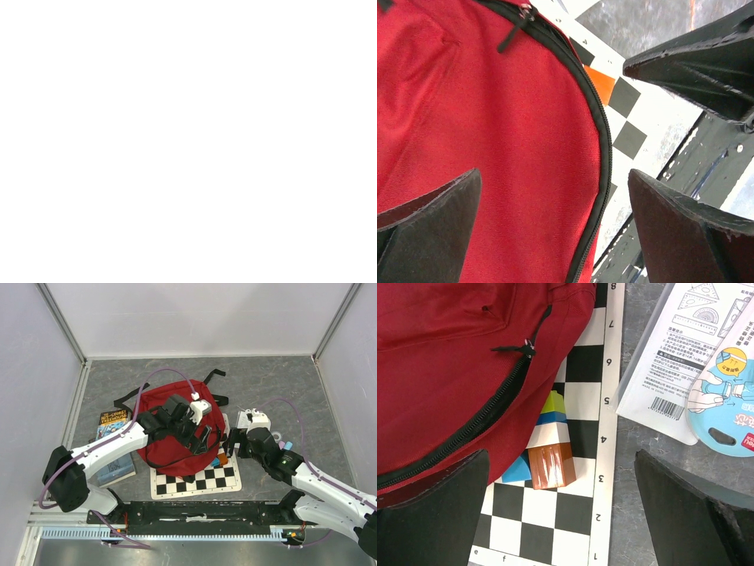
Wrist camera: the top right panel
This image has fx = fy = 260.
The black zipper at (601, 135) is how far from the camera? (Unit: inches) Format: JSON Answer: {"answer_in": 6.9}
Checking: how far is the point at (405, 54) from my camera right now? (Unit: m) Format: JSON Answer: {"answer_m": 0.182}
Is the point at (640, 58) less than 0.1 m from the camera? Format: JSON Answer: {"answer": false}
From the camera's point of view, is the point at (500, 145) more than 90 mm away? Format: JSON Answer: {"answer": true}
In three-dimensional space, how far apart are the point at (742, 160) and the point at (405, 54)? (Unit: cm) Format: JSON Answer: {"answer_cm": 43.4}
